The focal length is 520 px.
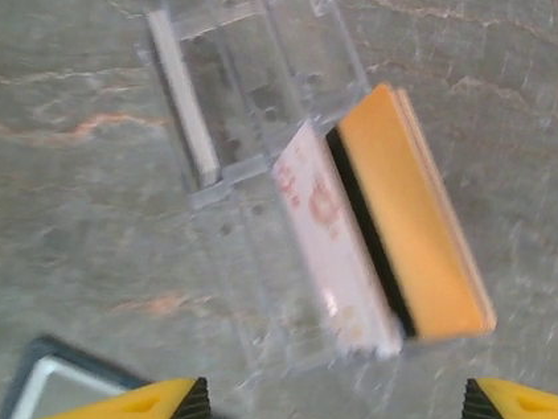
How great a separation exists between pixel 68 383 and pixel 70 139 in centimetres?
13.7

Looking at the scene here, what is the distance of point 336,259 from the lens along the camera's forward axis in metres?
0.198

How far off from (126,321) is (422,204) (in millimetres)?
195

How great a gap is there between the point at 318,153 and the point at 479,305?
0.077m

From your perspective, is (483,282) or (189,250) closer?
(483,282)

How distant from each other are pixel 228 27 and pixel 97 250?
149 millimetres

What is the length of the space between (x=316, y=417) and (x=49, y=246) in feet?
0.584

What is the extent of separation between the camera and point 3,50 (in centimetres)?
32.9

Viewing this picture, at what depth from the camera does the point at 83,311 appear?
0.988 ft

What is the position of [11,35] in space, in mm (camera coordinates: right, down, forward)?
(-161, -106, 329)

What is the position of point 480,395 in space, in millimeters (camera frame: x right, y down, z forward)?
(33, 30, 81)

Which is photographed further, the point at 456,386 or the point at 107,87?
the point at 107,87

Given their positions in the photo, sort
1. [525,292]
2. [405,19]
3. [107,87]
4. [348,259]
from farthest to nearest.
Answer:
[107,87], [405,19], [525,292], [348,259]

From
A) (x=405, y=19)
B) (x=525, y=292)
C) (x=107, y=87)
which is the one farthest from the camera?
(x=107, y=87)

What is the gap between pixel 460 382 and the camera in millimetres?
262

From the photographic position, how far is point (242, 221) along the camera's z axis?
0.955ft

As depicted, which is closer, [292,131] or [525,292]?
[525,292]

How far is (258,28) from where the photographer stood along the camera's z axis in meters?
0.303

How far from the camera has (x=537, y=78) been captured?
0.894 feet

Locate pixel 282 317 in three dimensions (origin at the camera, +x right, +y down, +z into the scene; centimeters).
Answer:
(0.2, 5.9, 28.2)

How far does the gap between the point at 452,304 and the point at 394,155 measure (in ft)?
0.175

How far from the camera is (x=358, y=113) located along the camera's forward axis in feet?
0.593

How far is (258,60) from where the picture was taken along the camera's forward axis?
0.301 metres
